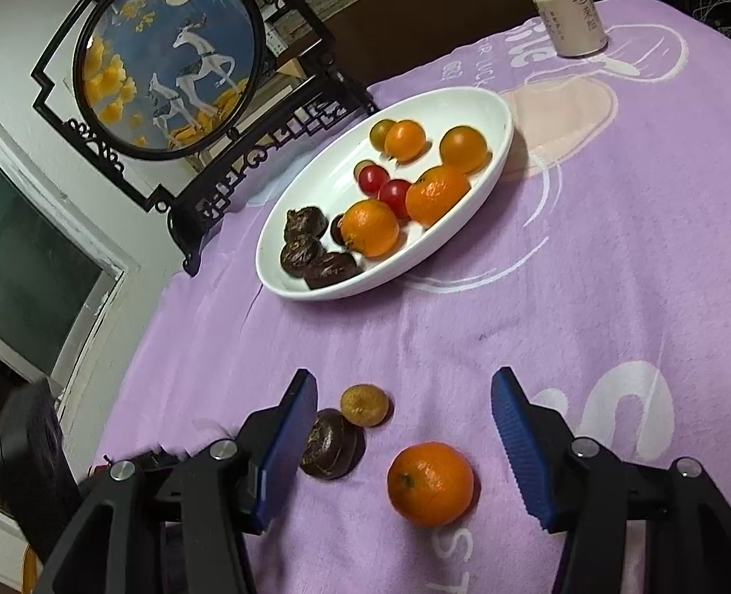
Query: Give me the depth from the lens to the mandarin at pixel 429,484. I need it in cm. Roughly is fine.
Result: Roughly 14 cm.
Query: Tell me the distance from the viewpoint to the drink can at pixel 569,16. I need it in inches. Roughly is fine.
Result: Roughly 10 in.
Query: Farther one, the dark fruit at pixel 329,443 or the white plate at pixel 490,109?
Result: The white plate.
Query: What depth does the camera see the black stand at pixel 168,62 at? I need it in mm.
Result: Roughly 396 mm.
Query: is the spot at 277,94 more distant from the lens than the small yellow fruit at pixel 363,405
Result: Yes.
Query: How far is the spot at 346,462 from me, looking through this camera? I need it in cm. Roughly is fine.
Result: Roughly 19 cm.
